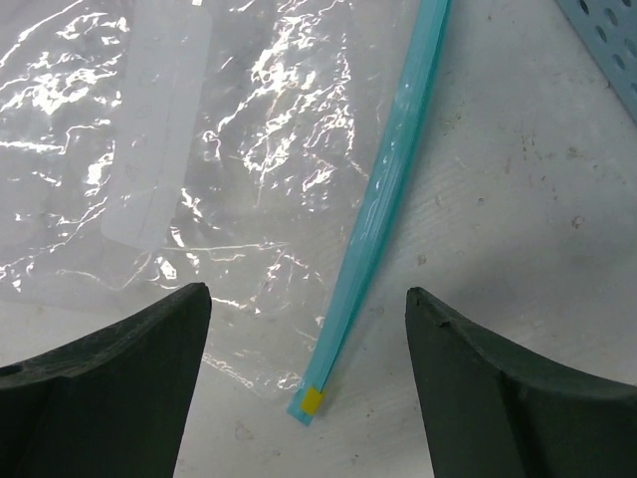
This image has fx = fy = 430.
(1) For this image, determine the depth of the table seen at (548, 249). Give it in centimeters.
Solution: 21.4 centimeters.
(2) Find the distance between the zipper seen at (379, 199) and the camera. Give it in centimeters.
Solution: 20.6 centimeters.
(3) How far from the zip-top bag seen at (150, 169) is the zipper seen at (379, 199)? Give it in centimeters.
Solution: 16.5 centimeters.
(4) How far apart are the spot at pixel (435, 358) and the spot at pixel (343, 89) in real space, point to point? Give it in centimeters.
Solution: 18.1 centimeters.
